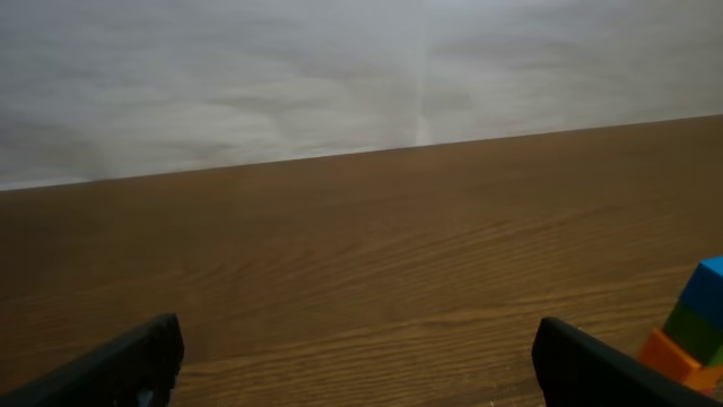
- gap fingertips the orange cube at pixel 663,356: 24 cm
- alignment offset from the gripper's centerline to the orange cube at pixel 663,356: Right: 19 cm, down: 11 cm
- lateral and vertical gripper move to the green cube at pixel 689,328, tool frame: Right: 19 cm, down: 9 cm
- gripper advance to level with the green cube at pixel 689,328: 10 cm
